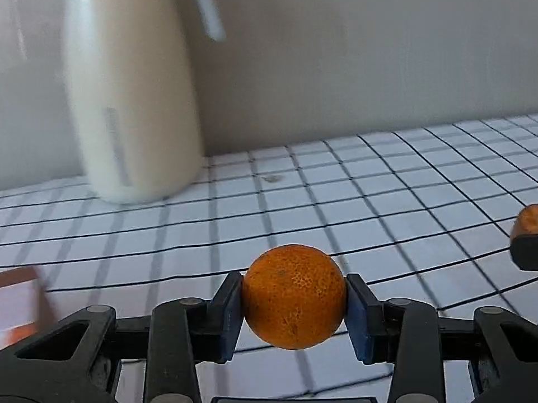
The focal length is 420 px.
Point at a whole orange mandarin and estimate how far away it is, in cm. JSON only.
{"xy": [293, 287], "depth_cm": 13.1}
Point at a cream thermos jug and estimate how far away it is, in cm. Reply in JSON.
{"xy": [128, 78], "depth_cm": 36.3}
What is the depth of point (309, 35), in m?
0.497
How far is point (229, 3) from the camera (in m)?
0.463
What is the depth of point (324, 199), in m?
0.404
